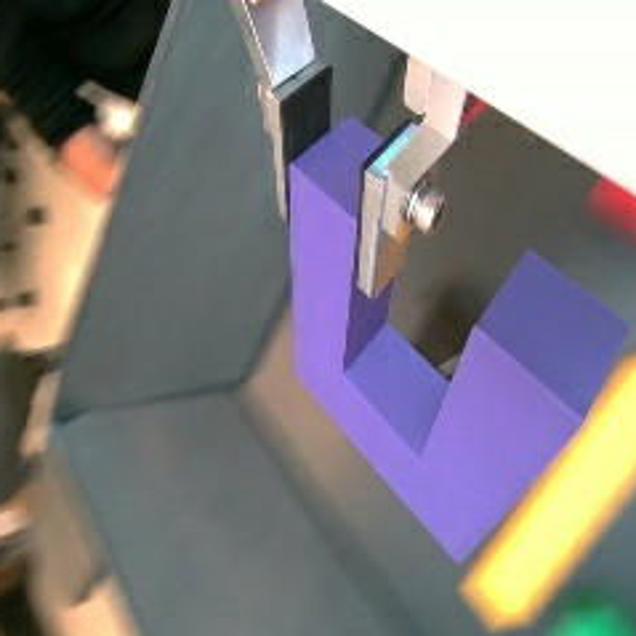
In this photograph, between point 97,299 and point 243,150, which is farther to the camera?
point 97,299

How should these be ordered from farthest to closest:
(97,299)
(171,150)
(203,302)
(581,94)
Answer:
(203,302) → (97,299) → (171,150) → (581,94)

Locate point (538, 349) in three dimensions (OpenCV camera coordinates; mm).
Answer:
(55, 6, 104)

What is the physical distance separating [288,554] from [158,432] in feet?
0.650

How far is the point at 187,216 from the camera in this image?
1.253ft

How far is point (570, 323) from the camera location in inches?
4.18

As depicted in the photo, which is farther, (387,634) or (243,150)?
(387,634)

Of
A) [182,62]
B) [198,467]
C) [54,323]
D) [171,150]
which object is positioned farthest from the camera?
[54,323]

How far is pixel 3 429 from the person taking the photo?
3.620ft

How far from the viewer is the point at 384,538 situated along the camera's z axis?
43.7 centimetres

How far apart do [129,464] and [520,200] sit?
477 mm

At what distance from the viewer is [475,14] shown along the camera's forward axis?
0.067 metres

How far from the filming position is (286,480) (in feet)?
1.615

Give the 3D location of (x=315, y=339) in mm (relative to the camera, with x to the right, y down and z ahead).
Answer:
(-1, 7, 184)

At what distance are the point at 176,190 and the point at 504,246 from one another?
0.299 metres

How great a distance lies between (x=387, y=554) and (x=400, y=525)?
29 millimetres

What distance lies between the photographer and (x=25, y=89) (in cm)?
69.9

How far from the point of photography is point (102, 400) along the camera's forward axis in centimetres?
50.0

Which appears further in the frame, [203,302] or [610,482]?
[203,302]

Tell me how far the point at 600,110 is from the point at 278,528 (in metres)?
0.460

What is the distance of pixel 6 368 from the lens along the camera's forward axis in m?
1.112

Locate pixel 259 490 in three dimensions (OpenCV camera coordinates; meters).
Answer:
(-0.068, 0.152, 0.484)

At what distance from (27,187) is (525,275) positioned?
2480 millimetres
